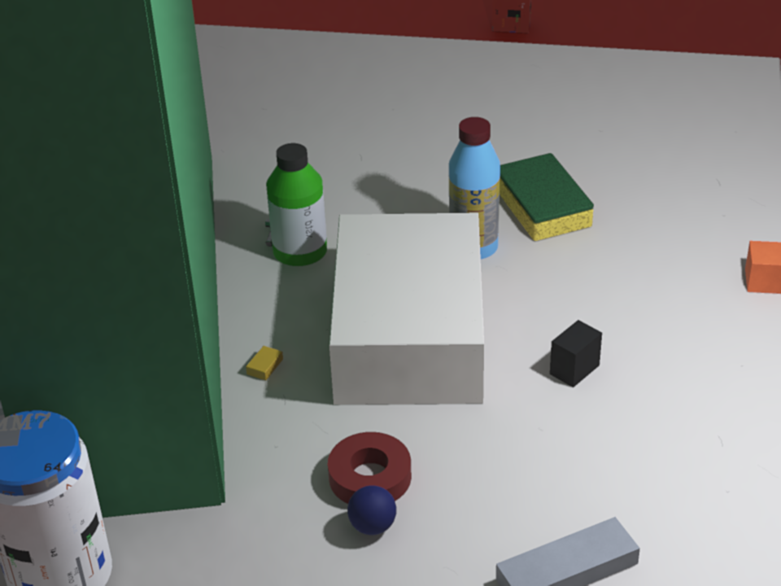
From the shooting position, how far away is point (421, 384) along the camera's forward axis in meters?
1.30

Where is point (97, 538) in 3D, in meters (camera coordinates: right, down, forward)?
(-0.224, 0.188, 1.128)

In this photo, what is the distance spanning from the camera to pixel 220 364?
1.36 metres

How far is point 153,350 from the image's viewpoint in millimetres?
1111

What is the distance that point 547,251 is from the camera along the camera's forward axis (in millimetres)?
1475

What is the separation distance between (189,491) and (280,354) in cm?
18.9

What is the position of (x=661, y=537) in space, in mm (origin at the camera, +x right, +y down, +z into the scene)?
(218, 197, 1186)

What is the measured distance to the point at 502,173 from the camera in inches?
60.25

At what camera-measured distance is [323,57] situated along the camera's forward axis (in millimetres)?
1777

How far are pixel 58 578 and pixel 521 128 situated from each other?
775mm

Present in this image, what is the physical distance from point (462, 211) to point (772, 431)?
364 millimetres

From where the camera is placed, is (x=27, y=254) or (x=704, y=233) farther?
(x=704, y=233)

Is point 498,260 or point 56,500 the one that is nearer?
point 56,500

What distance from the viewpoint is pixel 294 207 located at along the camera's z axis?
142.2 cm

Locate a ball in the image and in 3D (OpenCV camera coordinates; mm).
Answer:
(372,509), at (-15, 172, 1172)

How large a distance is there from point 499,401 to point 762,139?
0.51 m

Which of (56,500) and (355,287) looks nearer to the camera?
(56,500)

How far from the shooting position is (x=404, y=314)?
1296 millimetres
